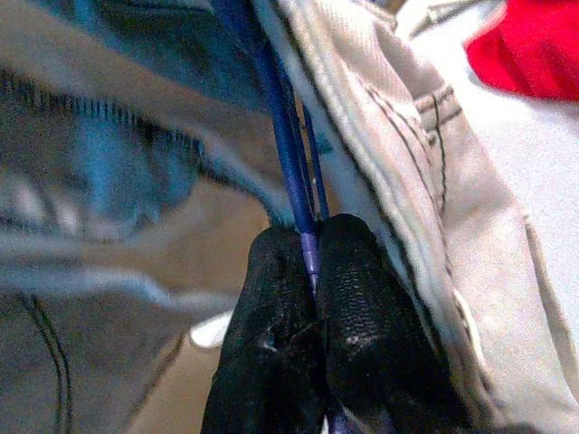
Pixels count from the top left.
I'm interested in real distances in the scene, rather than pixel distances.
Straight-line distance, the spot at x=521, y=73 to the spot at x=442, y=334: 0.244 m.
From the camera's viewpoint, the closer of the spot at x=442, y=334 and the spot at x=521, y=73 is the spot at x=442, y=334.
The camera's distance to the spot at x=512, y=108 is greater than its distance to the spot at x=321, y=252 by 0.171 m.
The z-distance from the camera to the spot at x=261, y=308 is 0.064 m.
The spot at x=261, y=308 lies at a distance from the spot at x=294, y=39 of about 0.047 m.
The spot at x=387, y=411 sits 0.054 m from the camera.
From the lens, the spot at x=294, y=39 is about 0.062 m away.
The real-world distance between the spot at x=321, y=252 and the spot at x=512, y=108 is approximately 0.237 m.
